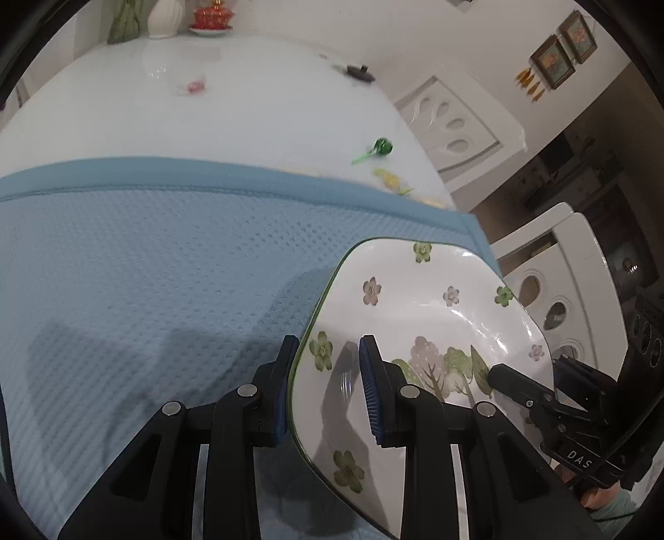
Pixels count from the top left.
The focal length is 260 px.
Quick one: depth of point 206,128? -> 0.204m
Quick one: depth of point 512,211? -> 2.928m
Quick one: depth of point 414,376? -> 0.141m
